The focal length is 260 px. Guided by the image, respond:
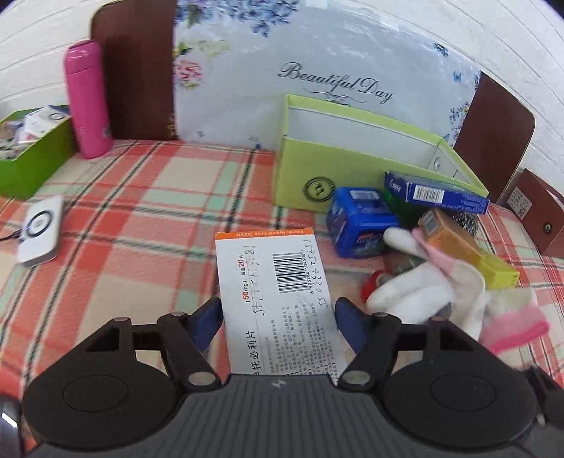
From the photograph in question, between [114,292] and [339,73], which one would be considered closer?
[114,292]

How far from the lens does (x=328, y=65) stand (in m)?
0.307

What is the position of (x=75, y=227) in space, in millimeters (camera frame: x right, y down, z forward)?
(-226, -13, 227)

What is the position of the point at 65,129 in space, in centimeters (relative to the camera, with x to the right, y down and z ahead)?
(-34.1, -17.4, 28.7)

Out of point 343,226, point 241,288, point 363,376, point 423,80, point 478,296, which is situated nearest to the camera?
point 363,376

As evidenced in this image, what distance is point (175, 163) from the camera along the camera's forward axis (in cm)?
33.5

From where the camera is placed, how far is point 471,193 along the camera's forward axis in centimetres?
21.2

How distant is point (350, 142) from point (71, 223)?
1.335 feet

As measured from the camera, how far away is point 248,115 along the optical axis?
36.9 cm

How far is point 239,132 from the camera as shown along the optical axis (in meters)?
0.390

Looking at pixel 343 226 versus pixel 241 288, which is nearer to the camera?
pixel 241 288

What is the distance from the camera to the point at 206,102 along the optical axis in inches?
13.74

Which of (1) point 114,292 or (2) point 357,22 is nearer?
(1) point 114,292

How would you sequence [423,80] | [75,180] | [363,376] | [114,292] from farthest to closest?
[423,80]
[75,180]
[114,292]
[363,376]

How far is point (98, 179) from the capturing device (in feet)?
0.953

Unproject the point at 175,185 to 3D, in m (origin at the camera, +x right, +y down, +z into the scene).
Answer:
(-0.127, -0.066, 0.302)

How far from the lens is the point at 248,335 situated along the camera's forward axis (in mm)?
130

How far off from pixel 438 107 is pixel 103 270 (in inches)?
20.06

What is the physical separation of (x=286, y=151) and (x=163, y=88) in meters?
0.251

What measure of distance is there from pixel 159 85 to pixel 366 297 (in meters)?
0.405

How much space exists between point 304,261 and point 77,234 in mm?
243

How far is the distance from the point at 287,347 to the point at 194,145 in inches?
13.87

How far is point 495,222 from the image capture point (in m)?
0.378
